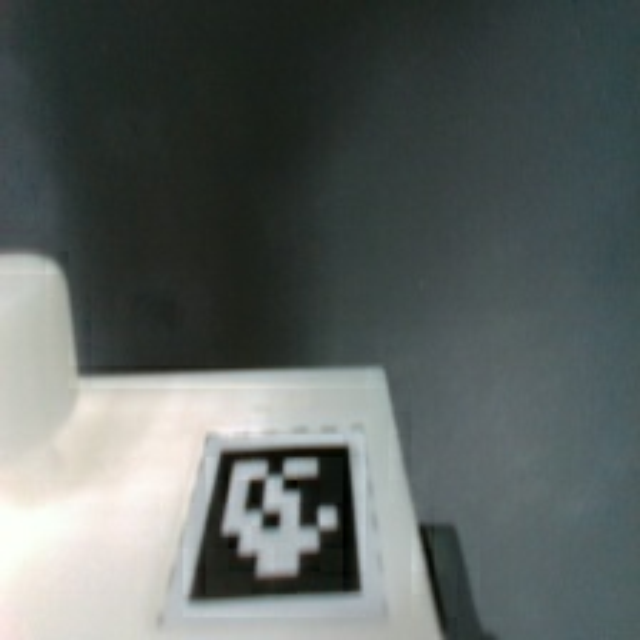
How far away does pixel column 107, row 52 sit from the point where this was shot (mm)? 121 millimeters.
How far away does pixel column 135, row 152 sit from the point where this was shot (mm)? 127 millimeters.
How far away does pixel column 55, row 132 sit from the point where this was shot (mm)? 125 millimeters.
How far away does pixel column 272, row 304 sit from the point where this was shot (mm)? 137 millimeters.
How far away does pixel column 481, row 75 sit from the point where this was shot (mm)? 124 millimeters.
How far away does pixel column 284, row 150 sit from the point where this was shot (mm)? 127 millimeters.
